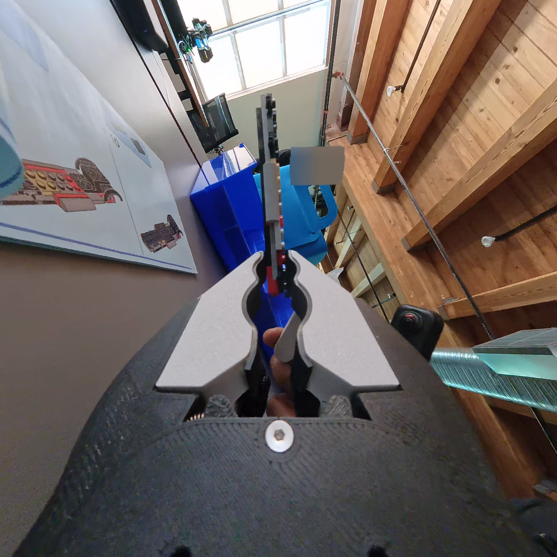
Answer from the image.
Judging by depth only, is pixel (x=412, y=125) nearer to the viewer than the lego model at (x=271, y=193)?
No.
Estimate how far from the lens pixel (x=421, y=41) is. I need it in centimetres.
It's 273.5 cm away.
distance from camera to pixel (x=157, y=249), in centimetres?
Close to 17.2 cm.
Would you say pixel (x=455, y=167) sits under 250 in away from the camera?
Yes.
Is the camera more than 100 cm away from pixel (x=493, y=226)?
Yes.
